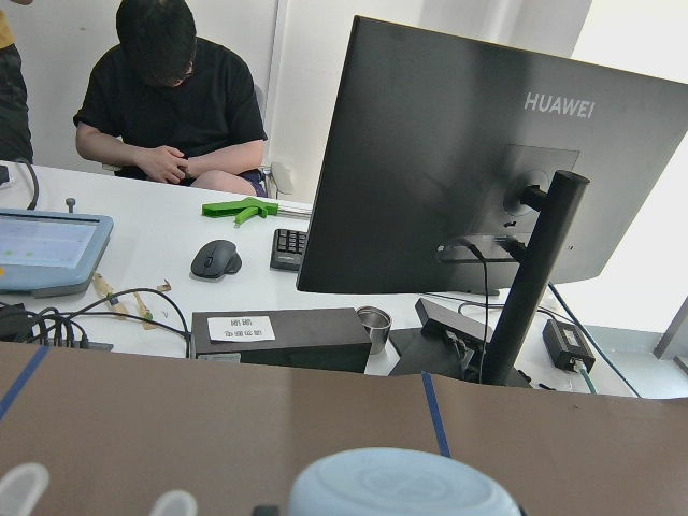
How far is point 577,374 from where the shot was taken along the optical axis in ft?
2.62

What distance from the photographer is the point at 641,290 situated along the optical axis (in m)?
2.21

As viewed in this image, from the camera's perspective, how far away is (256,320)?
65.4cm

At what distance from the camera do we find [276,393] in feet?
1.64

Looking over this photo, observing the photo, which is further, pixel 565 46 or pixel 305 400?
pixel 565 46

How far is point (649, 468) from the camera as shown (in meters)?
0.51

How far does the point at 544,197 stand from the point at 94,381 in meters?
0.52

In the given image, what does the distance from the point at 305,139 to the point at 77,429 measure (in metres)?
2.06

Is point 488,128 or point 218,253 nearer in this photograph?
point 488,128

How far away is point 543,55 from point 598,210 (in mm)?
269

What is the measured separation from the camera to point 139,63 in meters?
1.36

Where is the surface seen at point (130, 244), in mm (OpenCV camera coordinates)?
(-380, -21, 879)

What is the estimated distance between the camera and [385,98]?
49.8 cm

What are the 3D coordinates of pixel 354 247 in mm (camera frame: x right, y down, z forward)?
(11, -10, 593)

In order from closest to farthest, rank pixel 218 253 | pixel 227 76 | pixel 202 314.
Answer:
pixel 202 314 < pixel 218 253 < pixel 227 76

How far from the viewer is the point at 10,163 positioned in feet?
3.48

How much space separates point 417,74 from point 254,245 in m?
0.55

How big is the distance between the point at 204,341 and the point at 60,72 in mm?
2020

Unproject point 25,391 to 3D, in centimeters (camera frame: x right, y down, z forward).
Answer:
(-28.7, 12.1, 44.4)

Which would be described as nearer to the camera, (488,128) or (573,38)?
(488,128)

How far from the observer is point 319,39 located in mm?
2143

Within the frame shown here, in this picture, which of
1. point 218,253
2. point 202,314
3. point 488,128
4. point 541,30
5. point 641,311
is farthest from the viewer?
point 641,311

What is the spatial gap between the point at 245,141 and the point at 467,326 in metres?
1.05
